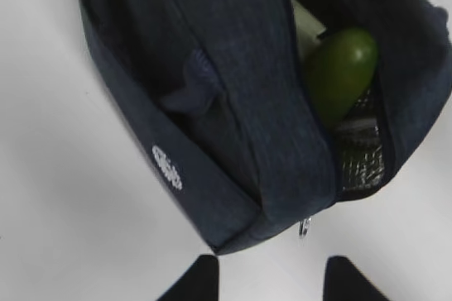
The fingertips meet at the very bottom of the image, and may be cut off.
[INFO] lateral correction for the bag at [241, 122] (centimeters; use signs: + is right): -1.2
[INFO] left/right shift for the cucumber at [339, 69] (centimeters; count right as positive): 3.4
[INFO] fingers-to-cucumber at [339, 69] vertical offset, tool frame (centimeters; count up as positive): 4.8
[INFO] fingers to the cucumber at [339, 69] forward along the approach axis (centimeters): 11.0
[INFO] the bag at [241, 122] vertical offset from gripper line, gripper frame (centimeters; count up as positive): 3.7
